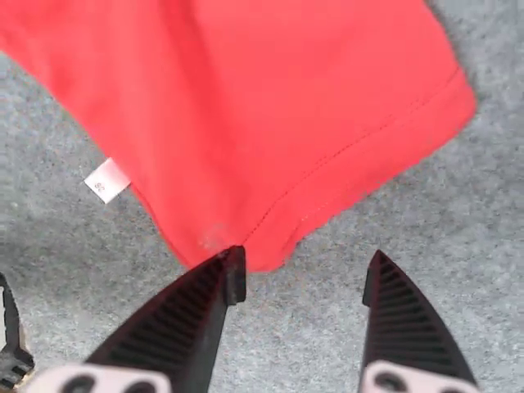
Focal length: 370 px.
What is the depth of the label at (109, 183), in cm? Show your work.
Real size ≈ 1.6 cm
Opposite edges: (96, 169), (118, 194)
Size in pixels = √((118 - 96)² + (194 - 169)²) = 33 px
Depth = focal length · real size / size in pixels = 370 · 1.6 / 33 = 17.9 cm
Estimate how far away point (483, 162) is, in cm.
18.4
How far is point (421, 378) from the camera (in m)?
0.074
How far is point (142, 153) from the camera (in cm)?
17.7
